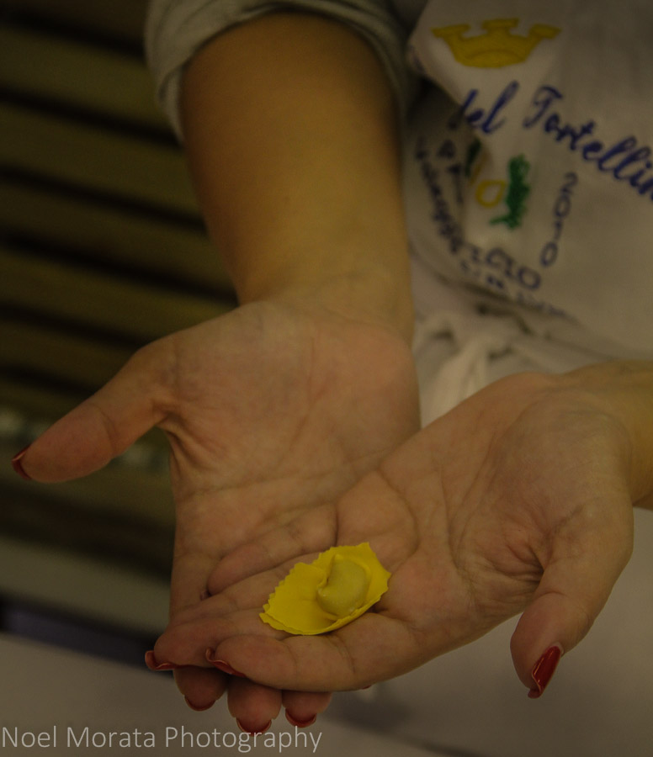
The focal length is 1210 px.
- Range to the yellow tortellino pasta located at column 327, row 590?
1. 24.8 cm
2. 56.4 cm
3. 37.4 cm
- 3
